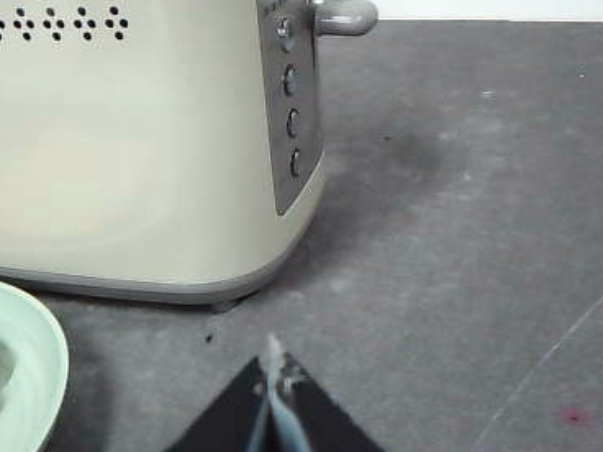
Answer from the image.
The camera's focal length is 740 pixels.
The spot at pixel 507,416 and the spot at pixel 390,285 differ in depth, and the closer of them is the spot at pixel 507,416.
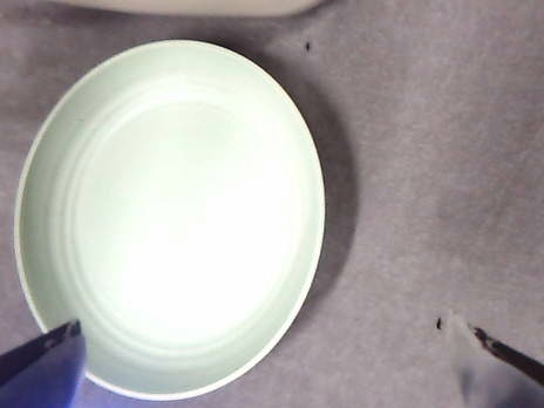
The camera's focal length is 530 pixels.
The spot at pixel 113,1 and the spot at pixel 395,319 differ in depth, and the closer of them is the spot at pixel 395,319.
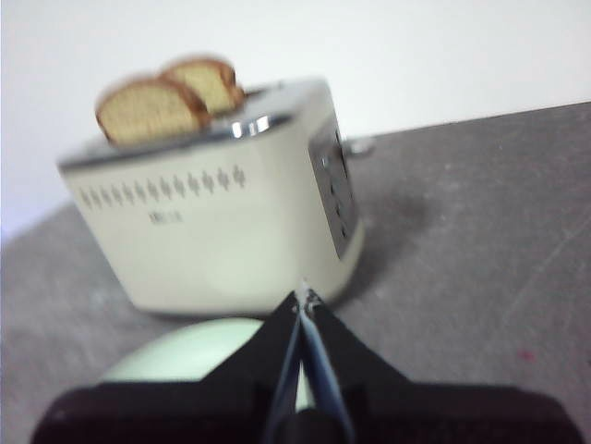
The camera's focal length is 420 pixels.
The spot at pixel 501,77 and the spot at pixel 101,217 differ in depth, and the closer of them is the spot at pixel 101,217.
